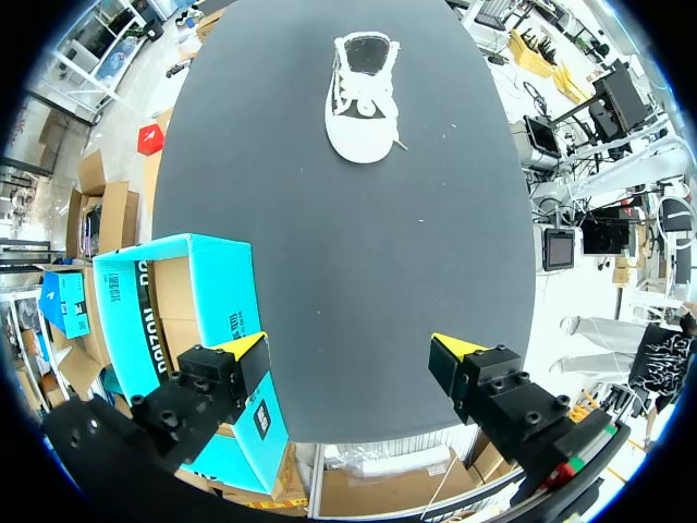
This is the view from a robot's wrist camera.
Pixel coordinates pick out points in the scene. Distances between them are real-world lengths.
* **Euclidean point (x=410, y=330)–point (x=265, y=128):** 384 mm.
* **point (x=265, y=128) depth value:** 309 mm.
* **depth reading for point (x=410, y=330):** 316 mm.
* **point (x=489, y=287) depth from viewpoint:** 319 mm.
